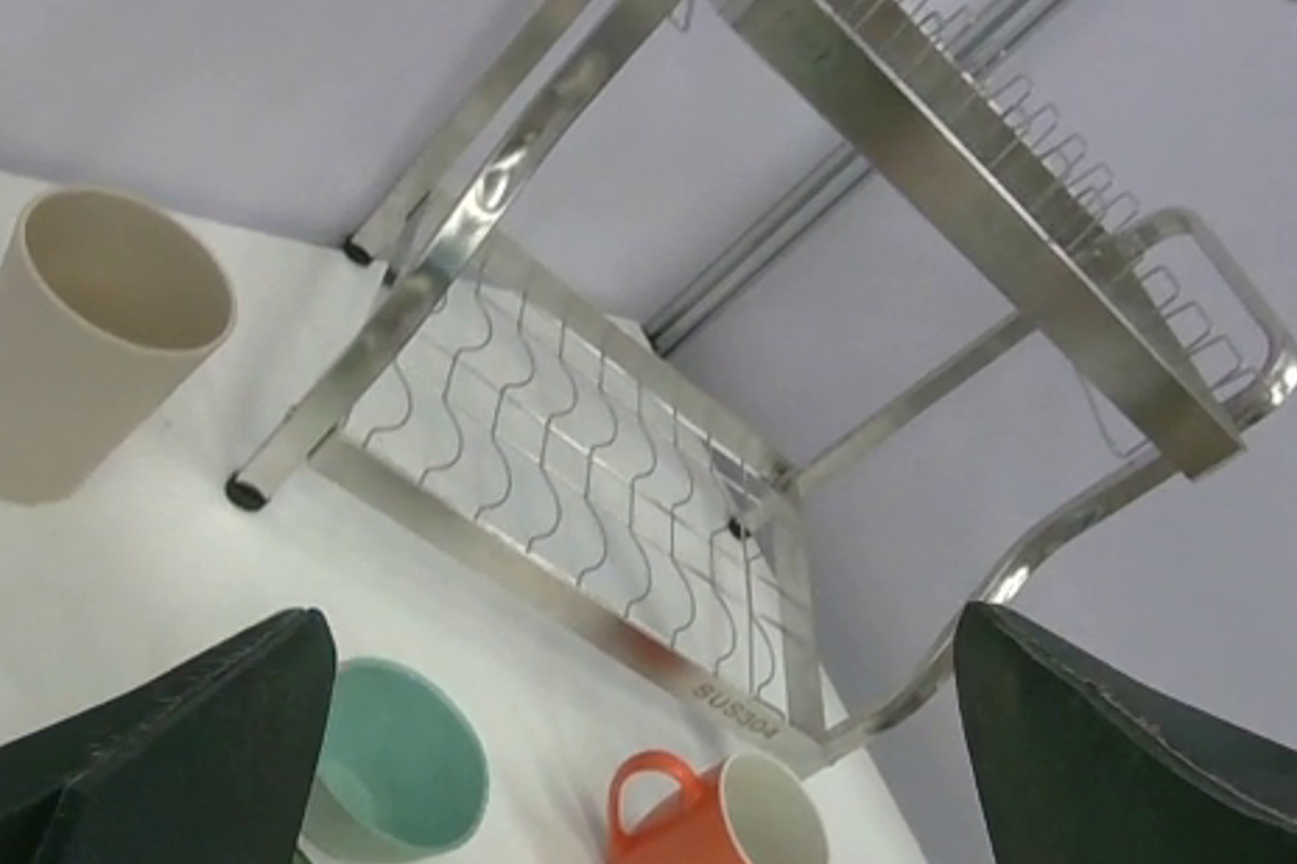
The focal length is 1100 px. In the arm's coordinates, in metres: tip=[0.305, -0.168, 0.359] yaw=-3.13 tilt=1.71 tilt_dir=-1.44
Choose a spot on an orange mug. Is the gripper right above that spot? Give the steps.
Orange mug: at (733, 854)
Spot straight below the gripper: below the picture
Offset right in the picture ~ 0.265 m
Offset up in the picture ~ 0.195 m
Picture right, in the arm's axes = (cos(yaw), sin(yaw)) = (cos(-3.13), sin(-3.13)) = (-1.000, -0.012)
Picture up, in the arm's axes = (-sin(yaw), cos(yaw)) = (0.012, -1.000)
Move = offset right * picture right + offset up * picture up = 0.265 * (-1.000, -0.012) + 0.195 * (0.012, -1.000) = (-0.263, -0.198) m
New position = tip + move = (0.305, -0.168) + (-0.263, -0.198) = (0.042, -0.366) m
Distance to move = sqrt((-0.263)**2 + (-0.198)**2) = 0.329 m
Lined up (within 0.02 m)? 0.329 >= 0.02, so no
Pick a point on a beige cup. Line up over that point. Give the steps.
Beige cup: at (110, 303)
Spot straight below the gripper: below the picture
Offset right in the picture ~ -0.098 m
Offset up in the picture ~ 0.321 m
Picture right, in the arm's axes = (cos(yaw), sin(yaw)) = (cos(-3.13), sin(-3.13)) = (-1.000, -0.012)
Picture up, in the arm's axes = (-sin(yaw), cos(yaw)) = (0.012, -1.000)
Move = offset right * picture right + offset up * picture up = -0.098 * (-1.000, -0.012) + 0.321 * (0.012, -1.000) = (0.102, -0.320) m
New position = tip + move = (0.305, -0.168) + (0.102, -0.320) = (0.407, -0.488) m
Distance to move = sqrt(0.102**2 + (-0.320)**2) = 0.336 m
Lined up already (within 0.02 m)? 0.336 >= 0.02, so no
